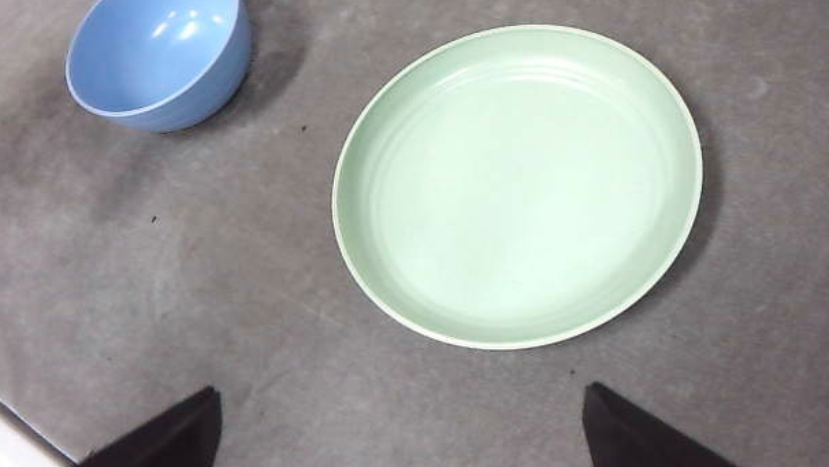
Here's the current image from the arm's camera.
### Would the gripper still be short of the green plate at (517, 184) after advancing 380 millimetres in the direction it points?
No.

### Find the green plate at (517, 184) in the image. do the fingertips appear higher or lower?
The fingertips are lower in the image.

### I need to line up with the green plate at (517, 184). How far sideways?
It comes to 0.067 metres right.

